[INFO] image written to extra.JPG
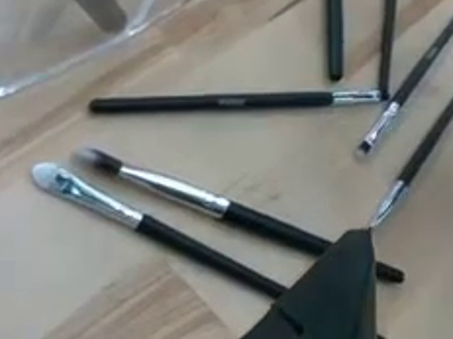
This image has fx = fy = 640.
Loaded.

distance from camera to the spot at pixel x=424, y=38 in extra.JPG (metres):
0.337
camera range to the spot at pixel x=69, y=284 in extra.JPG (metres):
0.212
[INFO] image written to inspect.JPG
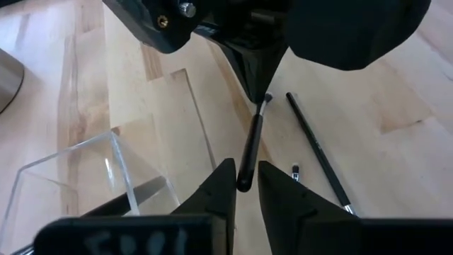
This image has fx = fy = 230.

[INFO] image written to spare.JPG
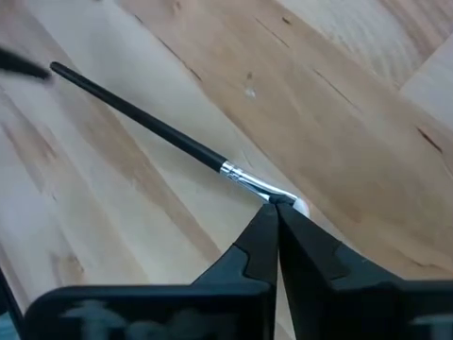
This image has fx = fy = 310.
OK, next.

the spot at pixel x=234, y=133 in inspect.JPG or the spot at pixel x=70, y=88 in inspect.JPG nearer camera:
spot at pixel x=234, y=133 in inspect.JPG
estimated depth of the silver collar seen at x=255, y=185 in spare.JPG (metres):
0.102
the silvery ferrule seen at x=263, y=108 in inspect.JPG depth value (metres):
0.205
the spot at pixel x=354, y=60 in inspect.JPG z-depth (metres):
0.100
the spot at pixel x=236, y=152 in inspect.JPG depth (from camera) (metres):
0.190
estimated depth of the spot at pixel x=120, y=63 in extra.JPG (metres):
0.252
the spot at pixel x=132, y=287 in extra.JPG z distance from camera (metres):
0.219
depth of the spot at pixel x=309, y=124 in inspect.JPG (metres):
0.192
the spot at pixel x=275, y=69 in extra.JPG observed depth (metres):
0.282
